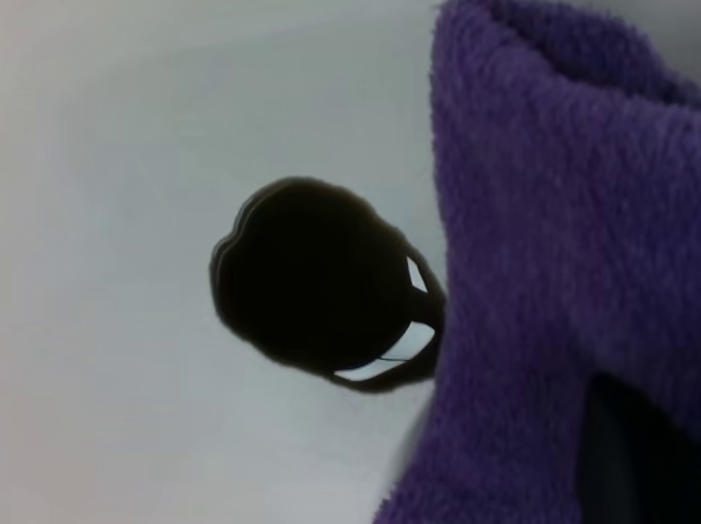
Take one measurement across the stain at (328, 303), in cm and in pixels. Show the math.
Real size ≈ 3.9 cm
Edges: (287, 366), (383, 221)
Apparent size = sqrt((383 - 287)^2 + (366 - 221)^2) = 174 px
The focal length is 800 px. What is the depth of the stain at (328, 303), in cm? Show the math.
Depth = focal length * real size / apparent size = 800 * 3.9 / 174 = 17.9 cm
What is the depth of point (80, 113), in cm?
18.6
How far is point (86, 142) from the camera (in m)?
0.187
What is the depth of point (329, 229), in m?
0.175
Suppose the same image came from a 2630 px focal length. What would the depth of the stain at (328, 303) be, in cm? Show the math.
Depth = focal length * real size / apparent size = 2630 * 3.9 / 174 = 58.9 cm
